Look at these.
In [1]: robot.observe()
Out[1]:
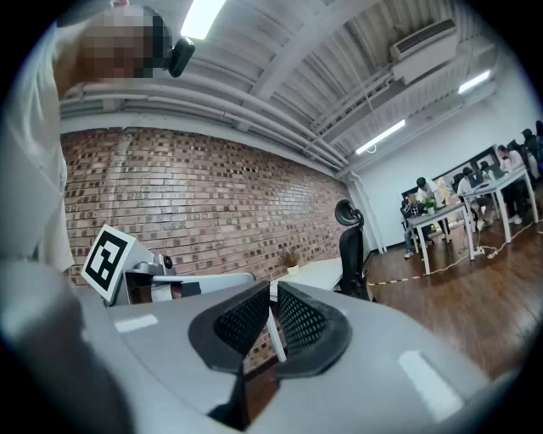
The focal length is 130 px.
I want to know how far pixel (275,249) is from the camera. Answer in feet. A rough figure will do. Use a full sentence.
The depth of pixel (275,249) is 4 ft.
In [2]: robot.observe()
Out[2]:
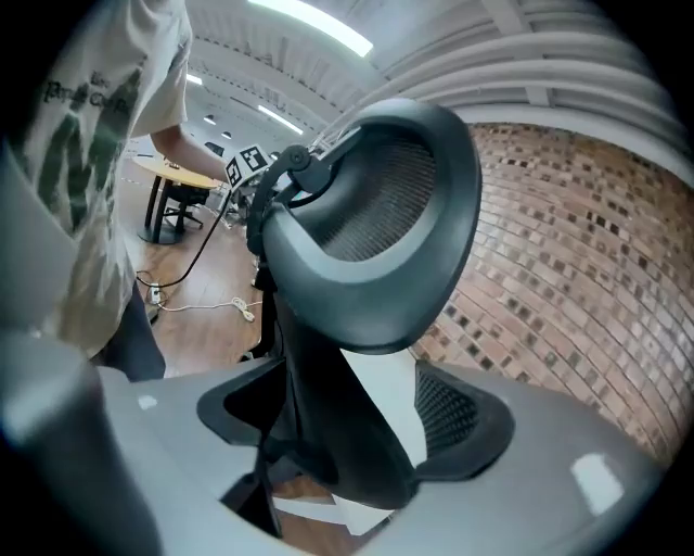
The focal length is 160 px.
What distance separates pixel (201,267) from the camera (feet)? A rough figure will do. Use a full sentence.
The picture puts pixel (201,267) at a depth of 4 ft.
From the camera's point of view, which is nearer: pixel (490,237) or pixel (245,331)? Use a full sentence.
Measured from the camera, the closer of pixel (490,237) and pixel (245,331) is pixel (490,237).
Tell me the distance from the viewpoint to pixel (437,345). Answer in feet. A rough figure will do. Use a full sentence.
In this image, the depth of pixel (437,345) is roughly 2 ft.
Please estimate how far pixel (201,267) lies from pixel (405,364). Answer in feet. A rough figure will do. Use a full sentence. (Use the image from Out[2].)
Between pixel (201,267) and pixel (405,364), the distance is 6 ft.
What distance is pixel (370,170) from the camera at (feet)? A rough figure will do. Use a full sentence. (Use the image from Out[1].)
Pixel (370,170) appears at a camera distance of 10 ft.
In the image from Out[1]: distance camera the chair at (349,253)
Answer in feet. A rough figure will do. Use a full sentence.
Relative to the camera, the chair at (349,253) sits at a depth of 2 ft.
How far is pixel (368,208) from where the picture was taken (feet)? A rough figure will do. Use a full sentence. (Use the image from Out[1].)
The estimated depth of pixel (368,208) from the camera is 10 ft.
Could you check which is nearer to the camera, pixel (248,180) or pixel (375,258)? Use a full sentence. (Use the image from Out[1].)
Depth-wise, of pixel (248,180) and pixel (375,258), the nearer is pixel (248,180).
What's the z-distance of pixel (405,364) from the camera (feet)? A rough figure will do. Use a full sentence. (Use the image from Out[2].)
The distance from the camera to pixel (405,364) is 2 ft.
